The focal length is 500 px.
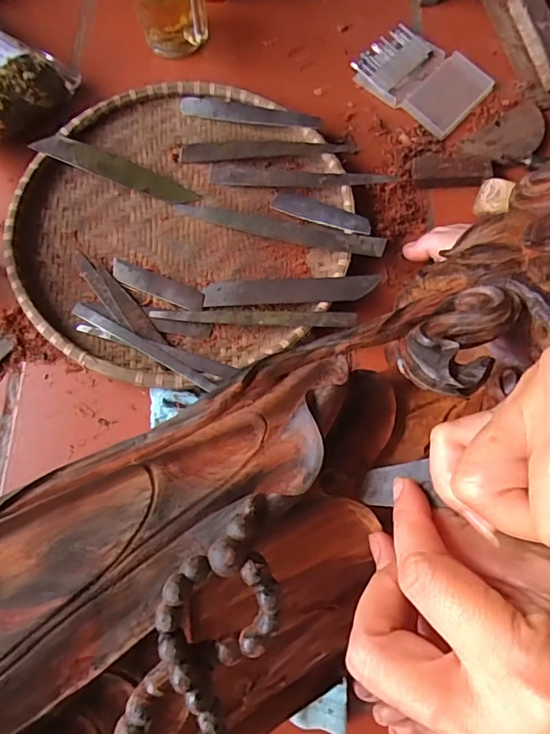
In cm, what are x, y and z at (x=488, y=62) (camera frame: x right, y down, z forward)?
(24.9, -35.5, 58.0)

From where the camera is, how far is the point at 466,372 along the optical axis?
0.212 meters

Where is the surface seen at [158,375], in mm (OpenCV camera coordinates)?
(-105, 8, 449)

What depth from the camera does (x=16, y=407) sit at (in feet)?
1.554

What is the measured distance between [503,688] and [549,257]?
0.198m

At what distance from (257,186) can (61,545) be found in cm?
43.2

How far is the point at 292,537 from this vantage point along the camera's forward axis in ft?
0.692

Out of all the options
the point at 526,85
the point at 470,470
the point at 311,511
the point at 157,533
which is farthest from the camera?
the point at 526,85

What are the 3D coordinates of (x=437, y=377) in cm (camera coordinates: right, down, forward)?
(6.8, 0.4, 21.0)

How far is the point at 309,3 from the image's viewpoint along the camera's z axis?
624 mm

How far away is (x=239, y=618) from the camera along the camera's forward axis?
0.201 meters

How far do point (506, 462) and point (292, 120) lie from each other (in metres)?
0.492

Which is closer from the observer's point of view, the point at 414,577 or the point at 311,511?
the point at 414,577

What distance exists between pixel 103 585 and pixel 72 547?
21mm

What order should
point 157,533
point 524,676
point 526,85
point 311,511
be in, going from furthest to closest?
point 526,85
point 311,511
point 157,533
point 524,676

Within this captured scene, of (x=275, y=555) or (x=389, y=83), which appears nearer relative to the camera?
(x=275, y=555)

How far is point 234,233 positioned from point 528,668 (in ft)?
1.500

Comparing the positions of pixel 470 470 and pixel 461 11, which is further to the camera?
pixel 461 11

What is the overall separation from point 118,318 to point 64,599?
345 mm

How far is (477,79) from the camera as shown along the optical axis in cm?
56.7

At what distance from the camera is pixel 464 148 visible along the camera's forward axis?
0.536 meters

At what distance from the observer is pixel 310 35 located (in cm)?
60.3

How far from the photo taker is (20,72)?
52.4 cm
